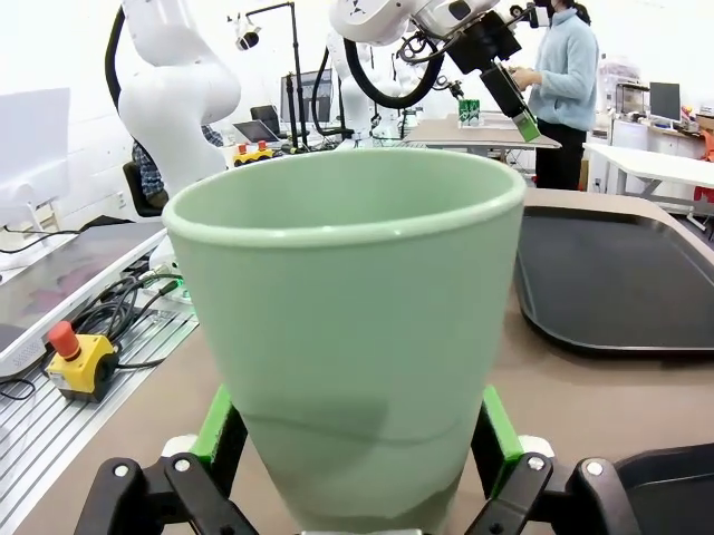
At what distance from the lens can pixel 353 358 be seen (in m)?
0.070

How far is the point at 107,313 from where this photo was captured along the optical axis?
600 millimetres

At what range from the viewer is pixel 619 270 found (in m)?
0.371

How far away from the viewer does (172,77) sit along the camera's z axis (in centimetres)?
49.1

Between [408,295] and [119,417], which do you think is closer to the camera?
[408,295]

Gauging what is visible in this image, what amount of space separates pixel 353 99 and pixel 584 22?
1171 mm

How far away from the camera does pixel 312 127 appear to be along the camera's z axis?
243.9 centimetres

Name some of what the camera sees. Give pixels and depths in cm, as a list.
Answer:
- tumbler (347,336): 6.7 cm

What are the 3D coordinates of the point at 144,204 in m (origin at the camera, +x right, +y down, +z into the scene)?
(-1.332, -0.450, 2.235)

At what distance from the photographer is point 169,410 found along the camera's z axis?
0.241 metres

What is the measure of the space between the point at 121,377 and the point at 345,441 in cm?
53.4

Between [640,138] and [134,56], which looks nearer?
[134,56]

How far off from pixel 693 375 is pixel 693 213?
4009 mm

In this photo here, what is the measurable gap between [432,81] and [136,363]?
600 millimetres

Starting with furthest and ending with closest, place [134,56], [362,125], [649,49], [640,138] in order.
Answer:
[649,49] → [640,138] → [134,56] → [362,125]

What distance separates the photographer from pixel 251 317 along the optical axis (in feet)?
0.225

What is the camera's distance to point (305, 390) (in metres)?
0.075

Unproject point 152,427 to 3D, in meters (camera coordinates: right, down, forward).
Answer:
(-0.135, 0.098, 0.227)
